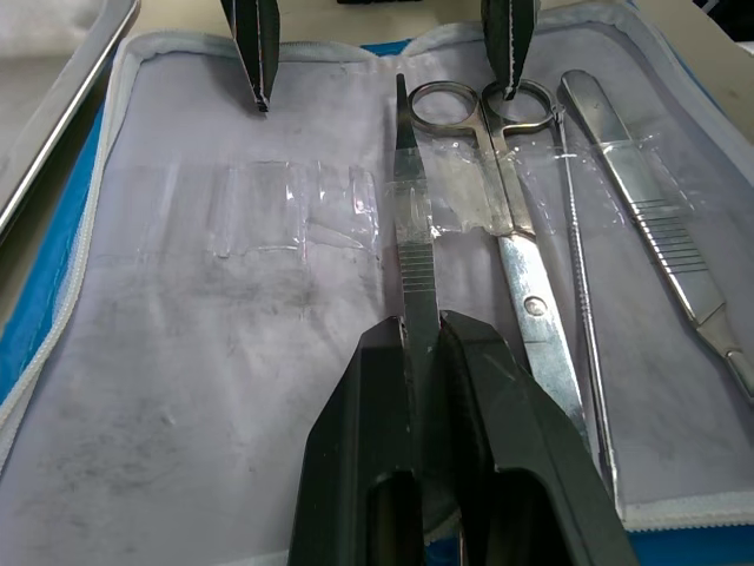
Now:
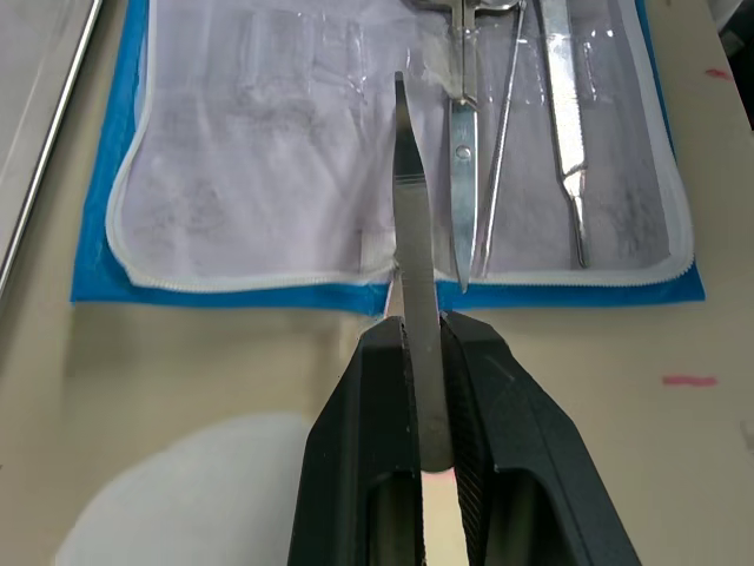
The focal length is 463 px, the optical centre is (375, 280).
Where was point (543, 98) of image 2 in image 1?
[623, 217]
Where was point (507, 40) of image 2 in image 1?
[552, 158]
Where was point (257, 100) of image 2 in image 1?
[234, 274]
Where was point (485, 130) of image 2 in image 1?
[557, 271]
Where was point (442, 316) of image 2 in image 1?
on the gripper
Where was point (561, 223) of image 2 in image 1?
[717, 396]
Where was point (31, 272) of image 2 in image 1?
out of view
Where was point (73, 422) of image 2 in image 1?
out of view
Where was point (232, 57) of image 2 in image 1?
[202, 222]
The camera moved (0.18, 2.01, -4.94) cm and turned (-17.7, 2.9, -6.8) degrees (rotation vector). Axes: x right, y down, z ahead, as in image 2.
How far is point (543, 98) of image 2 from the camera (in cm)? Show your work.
Same point in image 1: (623, 217)
Lens distortion: small
Without the rotation = (623, 217) rotated by (17.7, -2.9, 6.8) degrees = (628, 96)
Parallax in x = 628 - 543 = 85 px
Pixels from centre = 628 - 375 = 253 px
Depth = (focal length * move right - pixels from centre * move ahead) / parallax = (463 * 0.18 - 253 * (-4.94)) / 85 = (83.34 - (-1249.82)) / 85 = 1333.16 / 85 = 15.7 cm
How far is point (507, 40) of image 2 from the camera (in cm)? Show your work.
Same point in image 1: (552, 158)
Lens distortion: small
Without the rotation = (552, 158) rotated by (17.7, -2.9, 6.8) degrees = (571, 15)
Parallax in x = 571 - 507 = 64 px
Pixels from centre = 571 - 375 = 196 px
Depth = (focal length * move right - pixels from centre * move ahead) / parallax = (463 * 0.18 - 196 * (-4.94)) / 64 = (83.34 - (-968.24)) / 64 = 1051.58 / 64 = 16.4 cm
